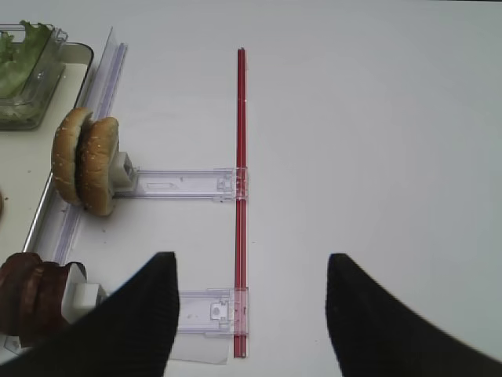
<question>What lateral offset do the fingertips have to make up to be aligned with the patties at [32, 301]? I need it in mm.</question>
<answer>To line the gripper up with the patties at [32, 301], it needs to move 155 mm left.</answer>
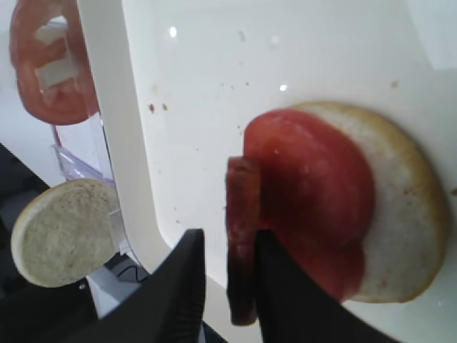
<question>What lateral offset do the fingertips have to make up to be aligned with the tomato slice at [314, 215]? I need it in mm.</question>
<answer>To line the gripper up with the tomato slice at [314, 215], it needs to move 32 mm right.</answer>
